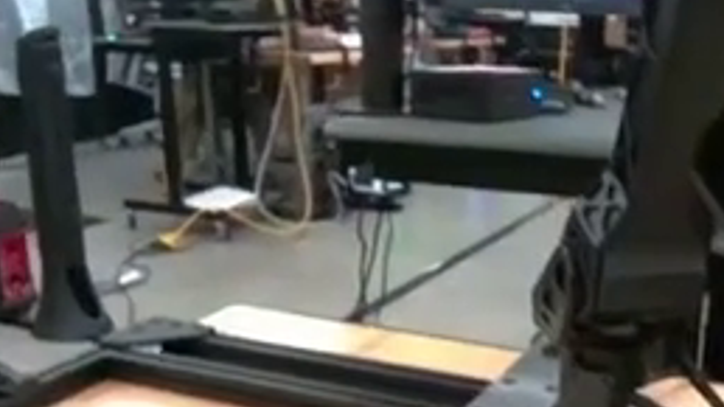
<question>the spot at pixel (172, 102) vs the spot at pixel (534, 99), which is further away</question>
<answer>the spot at pixel (172, 102)</answer>
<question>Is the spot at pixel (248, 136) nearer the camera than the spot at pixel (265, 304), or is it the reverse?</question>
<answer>the spot at pixel (265, 304)</answer>
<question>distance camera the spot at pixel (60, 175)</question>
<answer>3.31 m</answer>
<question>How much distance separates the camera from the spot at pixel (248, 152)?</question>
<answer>4.70 m</answer>
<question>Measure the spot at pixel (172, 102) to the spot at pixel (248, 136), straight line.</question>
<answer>0.41 m</answer>
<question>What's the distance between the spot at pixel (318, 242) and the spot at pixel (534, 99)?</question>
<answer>3.35 m</answer>
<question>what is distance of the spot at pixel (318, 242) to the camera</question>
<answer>4.33 m</answer>
